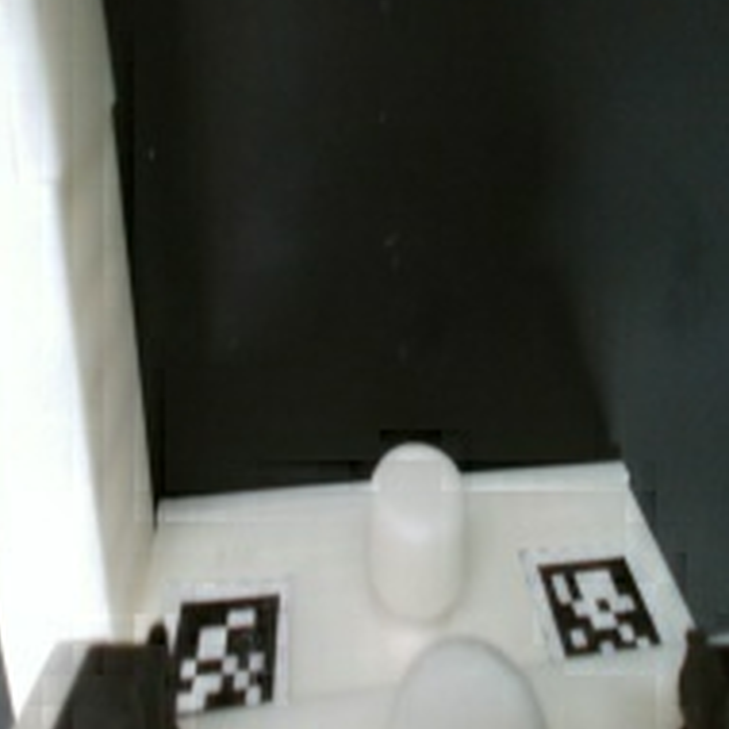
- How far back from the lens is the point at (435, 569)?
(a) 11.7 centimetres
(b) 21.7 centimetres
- a
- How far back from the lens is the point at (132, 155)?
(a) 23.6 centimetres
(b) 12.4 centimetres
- b
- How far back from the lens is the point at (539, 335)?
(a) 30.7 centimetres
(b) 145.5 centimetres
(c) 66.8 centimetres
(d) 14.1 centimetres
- d
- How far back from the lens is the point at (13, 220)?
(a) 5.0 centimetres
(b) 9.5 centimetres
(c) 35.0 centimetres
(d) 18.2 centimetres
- b
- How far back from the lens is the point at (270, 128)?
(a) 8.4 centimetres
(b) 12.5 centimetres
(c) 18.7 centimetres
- b
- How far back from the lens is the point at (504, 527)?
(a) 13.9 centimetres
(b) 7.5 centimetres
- a
